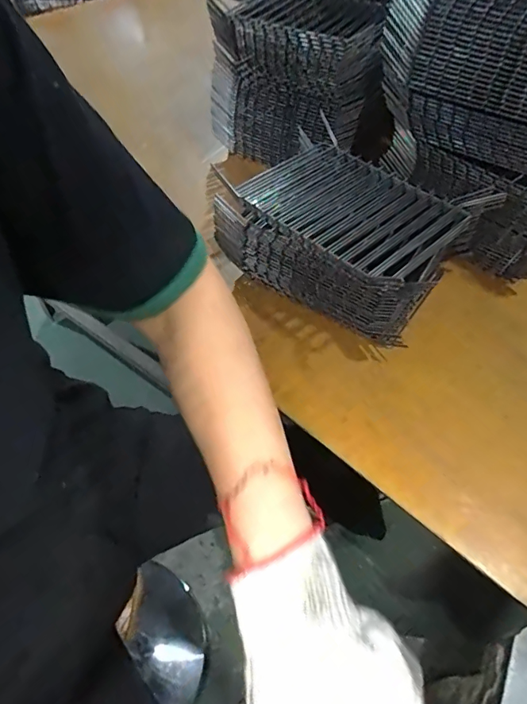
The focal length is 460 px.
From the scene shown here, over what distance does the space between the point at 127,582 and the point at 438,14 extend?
2.392ft

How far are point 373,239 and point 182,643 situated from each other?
923 mm

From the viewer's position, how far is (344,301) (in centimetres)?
59.5

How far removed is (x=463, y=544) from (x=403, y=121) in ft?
1.873

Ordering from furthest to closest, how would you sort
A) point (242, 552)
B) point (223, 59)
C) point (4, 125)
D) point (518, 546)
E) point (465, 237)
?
point (223, 59) → point (465, 237) → point (518, 546) → point (242, 552) → point (4, 125)

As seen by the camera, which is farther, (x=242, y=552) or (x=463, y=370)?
(x=463, y=370)

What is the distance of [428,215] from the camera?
61.3 cm

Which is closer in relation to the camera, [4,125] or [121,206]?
[4,125]

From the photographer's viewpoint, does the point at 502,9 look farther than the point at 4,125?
Yes

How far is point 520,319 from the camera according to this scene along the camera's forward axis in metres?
0.677

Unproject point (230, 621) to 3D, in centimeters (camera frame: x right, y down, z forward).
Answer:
(-7.4, 60.6, 104.2)

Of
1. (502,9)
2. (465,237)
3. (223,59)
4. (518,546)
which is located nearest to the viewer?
(518,546)

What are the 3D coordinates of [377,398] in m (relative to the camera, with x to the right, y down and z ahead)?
(0.140, 0.057, 0.571)

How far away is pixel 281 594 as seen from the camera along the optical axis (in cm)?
23.5

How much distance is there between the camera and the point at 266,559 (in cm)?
24.2

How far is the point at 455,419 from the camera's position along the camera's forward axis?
559 millimetres

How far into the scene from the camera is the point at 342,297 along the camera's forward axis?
0.595 m

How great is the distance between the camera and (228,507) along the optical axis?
0.261 m

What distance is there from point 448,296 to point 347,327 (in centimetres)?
17.8

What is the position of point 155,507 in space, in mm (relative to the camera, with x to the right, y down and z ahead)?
(-113, 162, 484)

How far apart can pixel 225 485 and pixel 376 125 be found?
3.089 feet

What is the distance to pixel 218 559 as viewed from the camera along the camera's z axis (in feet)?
3.625

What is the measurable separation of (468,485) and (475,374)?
0.158 meters
